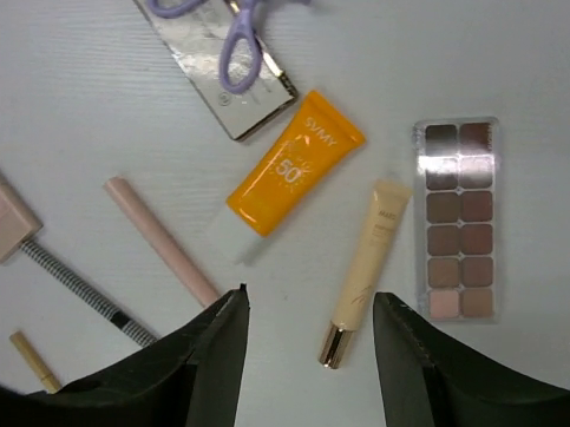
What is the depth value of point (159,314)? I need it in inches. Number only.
12.9

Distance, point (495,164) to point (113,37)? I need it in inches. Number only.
10.1

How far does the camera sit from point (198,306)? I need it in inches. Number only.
12.7

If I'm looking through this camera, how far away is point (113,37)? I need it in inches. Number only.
12.4

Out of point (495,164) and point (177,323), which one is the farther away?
point (177,323)

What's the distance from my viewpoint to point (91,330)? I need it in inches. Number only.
13.2

